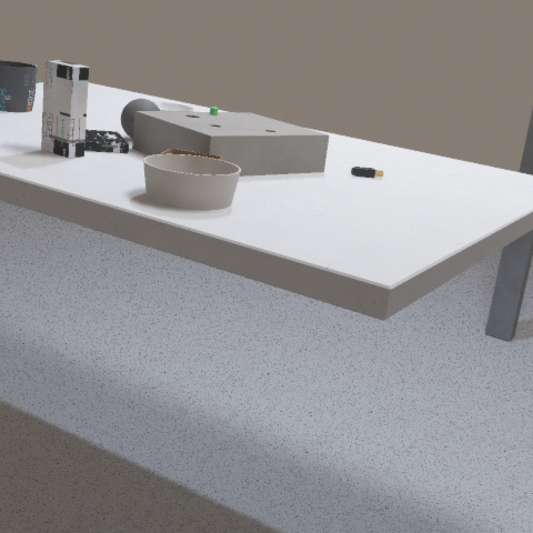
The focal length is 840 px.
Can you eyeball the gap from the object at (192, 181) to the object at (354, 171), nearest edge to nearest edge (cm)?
25 cm
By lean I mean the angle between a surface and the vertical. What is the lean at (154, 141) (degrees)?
0°
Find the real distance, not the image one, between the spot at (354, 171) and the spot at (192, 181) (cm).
34 cm
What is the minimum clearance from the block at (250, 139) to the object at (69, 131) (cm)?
9 cm
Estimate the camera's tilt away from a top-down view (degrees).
73°
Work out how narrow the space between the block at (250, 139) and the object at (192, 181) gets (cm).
6 cm
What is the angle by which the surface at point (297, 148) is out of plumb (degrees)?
0°
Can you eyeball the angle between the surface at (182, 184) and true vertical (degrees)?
9°
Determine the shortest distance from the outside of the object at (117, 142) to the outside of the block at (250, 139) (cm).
1 cm
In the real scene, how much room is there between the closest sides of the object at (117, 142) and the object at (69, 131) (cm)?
2 cm
